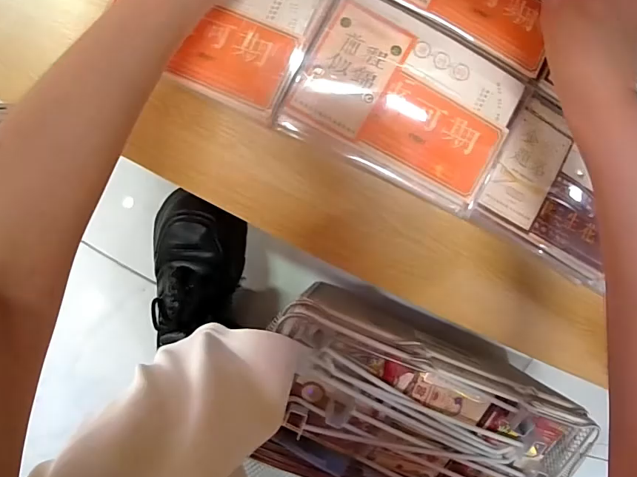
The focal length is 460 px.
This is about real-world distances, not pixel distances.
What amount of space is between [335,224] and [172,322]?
0.619ft

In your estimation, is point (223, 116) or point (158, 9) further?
point (223, 116)

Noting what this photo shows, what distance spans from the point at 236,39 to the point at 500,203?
0.720ft

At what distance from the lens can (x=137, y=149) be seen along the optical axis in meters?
0.39

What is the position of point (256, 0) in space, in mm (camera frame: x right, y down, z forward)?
(-42, -156, 270)

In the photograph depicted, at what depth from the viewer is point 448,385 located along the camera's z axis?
428 mm

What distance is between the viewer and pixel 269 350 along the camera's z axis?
35.8 centimetres

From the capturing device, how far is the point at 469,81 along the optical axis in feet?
0.92

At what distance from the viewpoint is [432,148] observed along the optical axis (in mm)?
296

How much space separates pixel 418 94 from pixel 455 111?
0.03 metres

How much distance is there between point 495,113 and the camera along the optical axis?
11.32 inches

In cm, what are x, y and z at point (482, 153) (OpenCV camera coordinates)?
(11.3, -5.8, 29.7)

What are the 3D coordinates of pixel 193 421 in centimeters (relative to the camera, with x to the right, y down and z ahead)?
(-7.6, 11.3, 25.7)

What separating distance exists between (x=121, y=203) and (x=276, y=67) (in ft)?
1.07

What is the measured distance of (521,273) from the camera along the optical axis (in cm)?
41.3

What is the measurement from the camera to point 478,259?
0.41 meters

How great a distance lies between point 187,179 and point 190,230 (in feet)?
0.29

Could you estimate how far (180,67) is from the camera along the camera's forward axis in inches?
11.16

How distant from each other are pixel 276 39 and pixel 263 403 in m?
0.26
